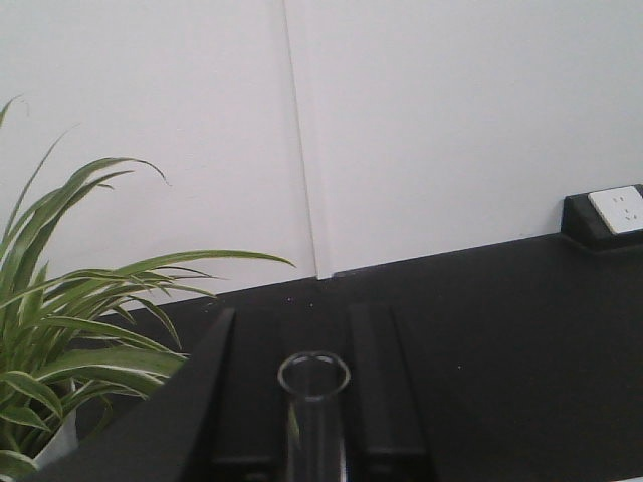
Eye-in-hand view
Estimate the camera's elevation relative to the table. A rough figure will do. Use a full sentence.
The camera is 411 millimetres above the table.
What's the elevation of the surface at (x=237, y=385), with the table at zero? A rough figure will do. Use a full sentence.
Measured up from the table, the surface at (x=237, y=385) is at 350 millimetres.
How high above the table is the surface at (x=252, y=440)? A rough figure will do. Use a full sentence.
The surface at (x=252, y=440) is 351 millimetres above the table.
